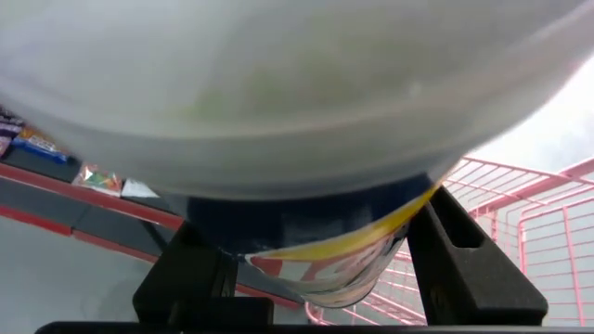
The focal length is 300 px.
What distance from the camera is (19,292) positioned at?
1107 millimetres

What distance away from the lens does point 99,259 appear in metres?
1.148

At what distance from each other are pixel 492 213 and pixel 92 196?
990mm

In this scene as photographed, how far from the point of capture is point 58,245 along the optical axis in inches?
46.04

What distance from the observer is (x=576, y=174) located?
22.10 inches

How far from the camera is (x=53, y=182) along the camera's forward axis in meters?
0.760

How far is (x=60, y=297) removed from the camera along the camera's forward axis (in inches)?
43.40

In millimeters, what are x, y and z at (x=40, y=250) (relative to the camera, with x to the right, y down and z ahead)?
(-974, 313, 1162)

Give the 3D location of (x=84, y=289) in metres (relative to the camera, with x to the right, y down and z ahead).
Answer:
(-0.768, 0.446, 1.111)

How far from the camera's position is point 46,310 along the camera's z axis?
108.5 centimetres

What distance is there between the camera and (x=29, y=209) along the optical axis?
1120 millimetres

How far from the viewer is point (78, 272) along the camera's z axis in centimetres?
113.2

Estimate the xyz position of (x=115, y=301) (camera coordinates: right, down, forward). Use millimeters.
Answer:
(-648, 484, 1097)
